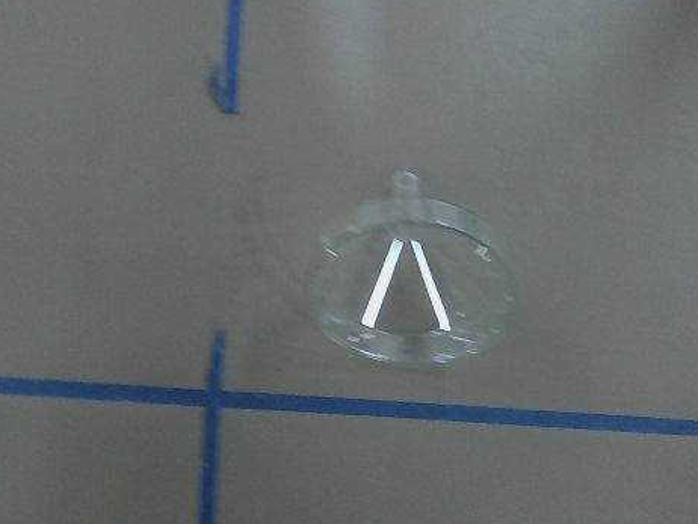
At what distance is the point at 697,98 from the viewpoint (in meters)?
0.484

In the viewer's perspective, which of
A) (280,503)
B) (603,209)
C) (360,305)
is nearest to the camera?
(280,503)

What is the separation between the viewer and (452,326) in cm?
42.8

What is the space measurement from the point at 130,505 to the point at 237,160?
21.1 centimetres

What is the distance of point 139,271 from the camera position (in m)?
0.411

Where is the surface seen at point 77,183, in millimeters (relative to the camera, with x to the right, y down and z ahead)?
(-163, -47, 418)

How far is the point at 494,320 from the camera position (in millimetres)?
432

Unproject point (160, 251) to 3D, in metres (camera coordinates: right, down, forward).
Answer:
(-0.112, -0.006, 0.415)

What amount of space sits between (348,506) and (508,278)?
168 millimetres

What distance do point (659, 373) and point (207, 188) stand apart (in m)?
0.300

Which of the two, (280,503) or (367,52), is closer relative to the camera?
(280,503)

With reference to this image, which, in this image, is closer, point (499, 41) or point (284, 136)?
point (284, 136)

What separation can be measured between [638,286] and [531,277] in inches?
2.74

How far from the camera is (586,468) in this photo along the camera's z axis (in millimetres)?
420

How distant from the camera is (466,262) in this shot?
0.438m

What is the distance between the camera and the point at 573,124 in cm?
46.8

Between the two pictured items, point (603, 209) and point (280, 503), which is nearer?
point (280, 503)

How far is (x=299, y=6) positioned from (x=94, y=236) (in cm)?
19.9

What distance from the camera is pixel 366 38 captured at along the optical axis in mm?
463

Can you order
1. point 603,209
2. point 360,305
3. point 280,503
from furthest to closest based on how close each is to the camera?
point 603,209 > point 360,305 > point 280,503

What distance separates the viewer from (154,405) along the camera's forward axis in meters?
0.396

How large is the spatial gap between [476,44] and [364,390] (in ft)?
0.785

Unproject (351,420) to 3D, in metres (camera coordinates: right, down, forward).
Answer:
(0.001, 0.093, 0.409)
